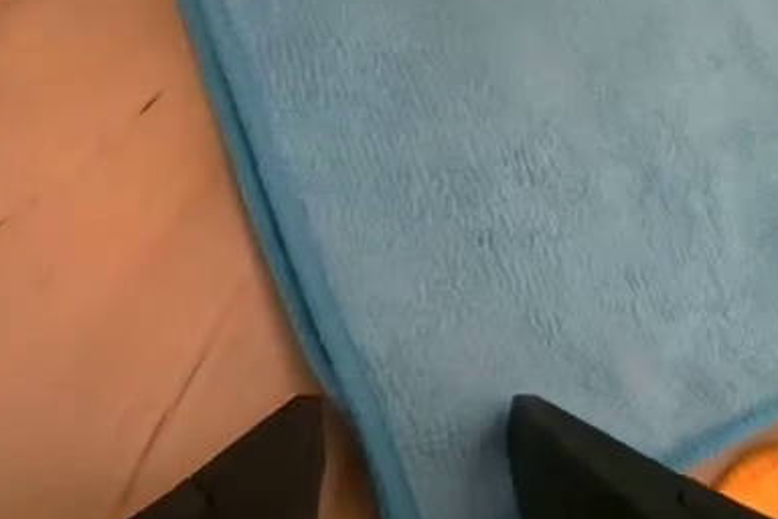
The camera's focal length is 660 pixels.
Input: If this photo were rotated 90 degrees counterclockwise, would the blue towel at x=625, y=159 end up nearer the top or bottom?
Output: Top
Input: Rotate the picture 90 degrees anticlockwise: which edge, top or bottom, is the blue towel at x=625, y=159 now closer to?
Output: Top
